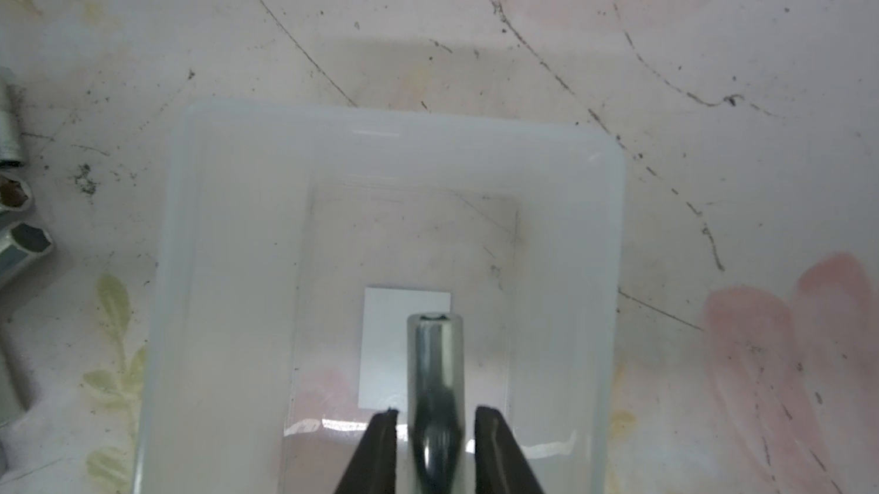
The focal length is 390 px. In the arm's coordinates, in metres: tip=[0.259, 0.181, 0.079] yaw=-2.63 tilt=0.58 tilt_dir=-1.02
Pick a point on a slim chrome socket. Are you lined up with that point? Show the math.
Slim chrome socket: at (435, 380)
Going straight down, the gripper lands at: (433, 432)
Error right in the picture ≈ 0.001 m
Error up in the picture ≈ 0.013 m
Picture right, in the arm's axes = (cos(yaw), sin(yaw)) = (cos(-2.63), sin(-2.63)) = (-0.872, -0.490)
Picture up, in the arm's axes = (-sin(yaw), cos(yaw)) = (0.490, -0.872)
Move = error right * picture right + error up * picture up = 0.001 * (-0.872, -0.490) + 0.013 * (0.490, -0.872) = (0.005, -0.012) m
Goal = tip + move = (0.259, 0.181) + (0.005, -0.012) = (0.264, 0.169) m
Length of the move = sqrt(0.005^2 + (-0.012)^2) = 0.013 m
Lined up (within 0.02 m)? 0.013 < 0.02, so yes
